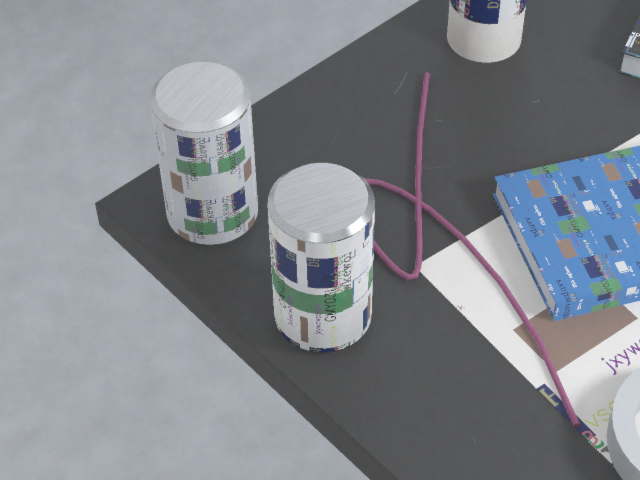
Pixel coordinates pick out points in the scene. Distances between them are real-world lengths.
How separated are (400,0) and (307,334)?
1657 millimetres

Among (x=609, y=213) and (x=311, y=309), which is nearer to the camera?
(x=311, y=309)

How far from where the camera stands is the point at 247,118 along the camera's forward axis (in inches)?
36.14

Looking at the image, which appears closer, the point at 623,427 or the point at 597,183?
the point at 623,427

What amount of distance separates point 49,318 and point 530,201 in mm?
1192

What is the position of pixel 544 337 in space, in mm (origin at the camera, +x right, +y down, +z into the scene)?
(151, 65, 933)

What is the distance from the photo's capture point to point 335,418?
2.935 ft

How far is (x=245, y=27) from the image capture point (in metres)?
2.443

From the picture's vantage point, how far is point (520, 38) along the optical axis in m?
1.112

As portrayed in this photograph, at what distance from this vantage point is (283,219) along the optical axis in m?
0.843

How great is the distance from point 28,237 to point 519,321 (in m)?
1.332

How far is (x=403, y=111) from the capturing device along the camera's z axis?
107.4 cm

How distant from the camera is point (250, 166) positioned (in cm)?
95.2

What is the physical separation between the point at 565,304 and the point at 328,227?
7.50 inches

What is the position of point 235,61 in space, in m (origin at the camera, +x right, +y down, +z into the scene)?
(-0.145, -0.306, 2.387)

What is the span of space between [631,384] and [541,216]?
0.151 meters

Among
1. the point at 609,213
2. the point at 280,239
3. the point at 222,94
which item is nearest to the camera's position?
the point at 280,239

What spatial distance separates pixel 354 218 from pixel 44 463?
1.153 m

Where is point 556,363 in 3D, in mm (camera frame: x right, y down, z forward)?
(156, 82, 919)

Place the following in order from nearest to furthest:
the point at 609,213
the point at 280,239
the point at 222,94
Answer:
the point at 280,239 → the point at 222,94 → the point at 609,213

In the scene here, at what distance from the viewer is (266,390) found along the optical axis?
6.400 feet

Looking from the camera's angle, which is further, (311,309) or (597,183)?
(597,183)

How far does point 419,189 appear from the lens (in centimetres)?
101.4
